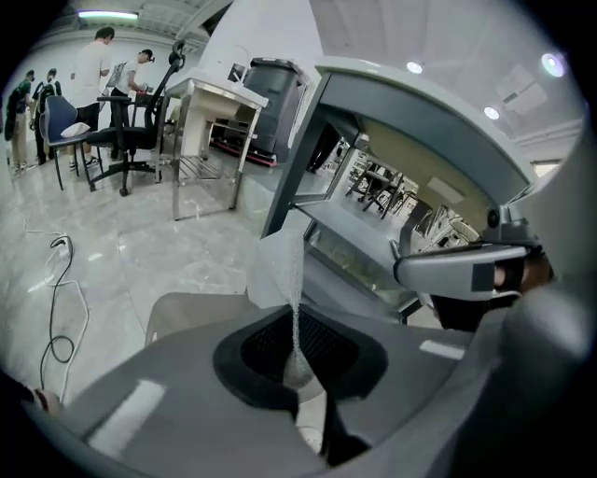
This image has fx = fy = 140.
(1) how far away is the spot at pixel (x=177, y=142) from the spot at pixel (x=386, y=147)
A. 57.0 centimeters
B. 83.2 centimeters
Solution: B
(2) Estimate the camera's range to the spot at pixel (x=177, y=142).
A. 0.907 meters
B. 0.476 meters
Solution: B
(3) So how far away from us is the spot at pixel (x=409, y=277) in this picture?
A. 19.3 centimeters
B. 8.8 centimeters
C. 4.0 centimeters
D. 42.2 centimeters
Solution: B
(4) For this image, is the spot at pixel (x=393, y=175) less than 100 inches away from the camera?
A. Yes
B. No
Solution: A
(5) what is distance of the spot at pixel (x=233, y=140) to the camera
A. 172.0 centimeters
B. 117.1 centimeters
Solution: B
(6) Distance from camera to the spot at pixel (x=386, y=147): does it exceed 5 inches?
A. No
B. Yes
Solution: B
